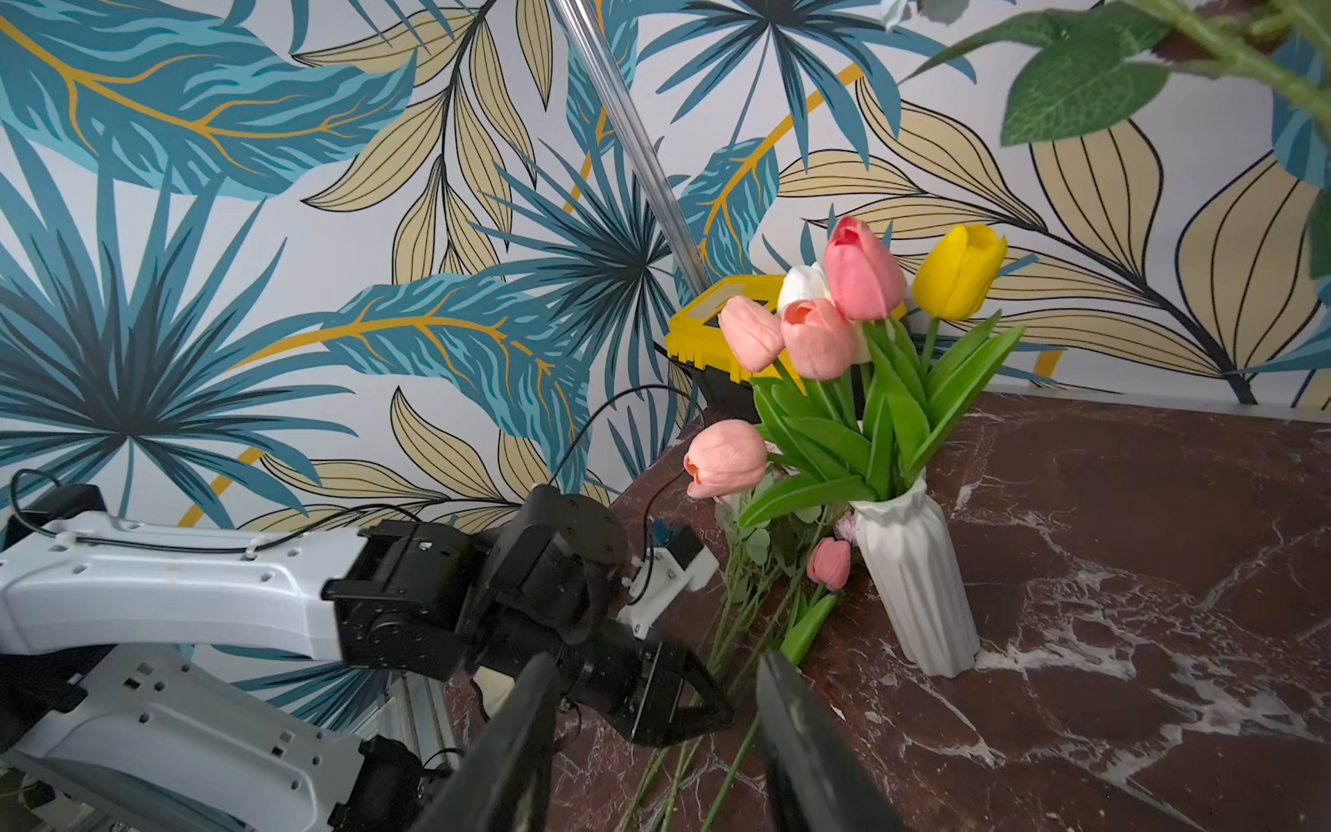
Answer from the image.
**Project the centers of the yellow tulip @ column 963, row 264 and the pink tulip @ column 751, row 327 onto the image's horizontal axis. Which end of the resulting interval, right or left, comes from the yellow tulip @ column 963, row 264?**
right

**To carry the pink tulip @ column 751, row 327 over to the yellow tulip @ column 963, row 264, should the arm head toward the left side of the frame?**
no

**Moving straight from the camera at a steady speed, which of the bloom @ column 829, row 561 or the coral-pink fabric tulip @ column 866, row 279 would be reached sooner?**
the coral-pink fabric tulip

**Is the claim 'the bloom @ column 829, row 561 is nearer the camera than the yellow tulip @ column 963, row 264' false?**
yes

